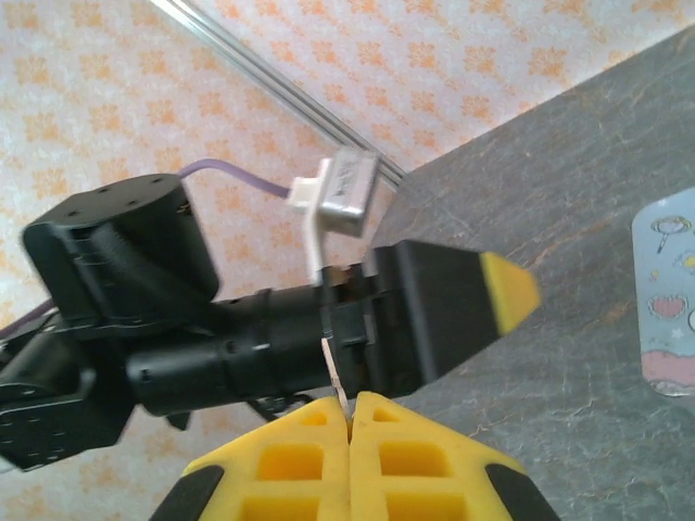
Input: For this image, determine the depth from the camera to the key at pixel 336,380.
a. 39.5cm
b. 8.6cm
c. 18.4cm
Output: c. 18.4cm
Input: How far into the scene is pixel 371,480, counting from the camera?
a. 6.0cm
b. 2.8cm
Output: a. 6.0cm
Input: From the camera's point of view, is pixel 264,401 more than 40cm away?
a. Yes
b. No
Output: b. No
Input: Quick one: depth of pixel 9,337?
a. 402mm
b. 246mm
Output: b. 246mm
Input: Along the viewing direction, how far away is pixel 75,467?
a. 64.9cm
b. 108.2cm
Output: a. 64.9cm
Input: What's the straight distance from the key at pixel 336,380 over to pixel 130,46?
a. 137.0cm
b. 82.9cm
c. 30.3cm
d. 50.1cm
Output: b. 82.9cm
